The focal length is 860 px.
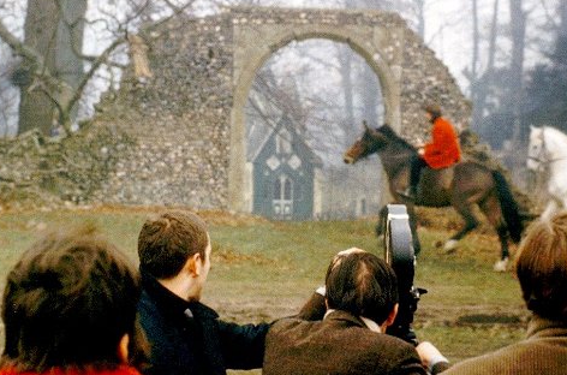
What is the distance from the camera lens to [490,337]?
19.3ft

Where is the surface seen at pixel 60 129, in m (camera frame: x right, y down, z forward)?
(-3.09, -0.81, 11.95)

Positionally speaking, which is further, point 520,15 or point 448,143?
point 520,15

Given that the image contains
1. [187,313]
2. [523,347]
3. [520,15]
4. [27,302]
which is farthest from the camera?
[520,15]

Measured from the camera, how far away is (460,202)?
904 centimetres

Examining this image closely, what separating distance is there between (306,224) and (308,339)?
22.9 ft

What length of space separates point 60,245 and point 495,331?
5075 millimetres

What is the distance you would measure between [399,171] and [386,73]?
436 cm

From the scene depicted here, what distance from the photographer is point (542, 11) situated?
70.7 feet

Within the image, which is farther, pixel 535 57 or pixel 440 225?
pixel 535 57

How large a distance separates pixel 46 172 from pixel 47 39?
333 cm

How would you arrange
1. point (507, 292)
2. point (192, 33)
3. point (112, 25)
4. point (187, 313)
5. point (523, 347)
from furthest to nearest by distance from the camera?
point (192, 33) → point (112, 25) → point (507, 292) → point (187, 313) → point (523, 347)

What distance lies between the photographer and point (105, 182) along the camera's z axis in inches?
405

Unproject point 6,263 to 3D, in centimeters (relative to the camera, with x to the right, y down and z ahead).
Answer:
(-208, 57, 648)

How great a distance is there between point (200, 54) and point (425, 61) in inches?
143

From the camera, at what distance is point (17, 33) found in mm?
14038

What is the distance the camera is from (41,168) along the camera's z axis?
9969 millimetres

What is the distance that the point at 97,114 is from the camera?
11580mm

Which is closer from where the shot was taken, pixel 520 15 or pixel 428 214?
pixel 428 214

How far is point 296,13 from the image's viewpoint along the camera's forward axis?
506 inches

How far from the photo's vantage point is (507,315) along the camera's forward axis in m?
6.37

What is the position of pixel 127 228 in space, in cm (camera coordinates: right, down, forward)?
(-135, 36, 745)

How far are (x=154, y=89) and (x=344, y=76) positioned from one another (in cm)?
938
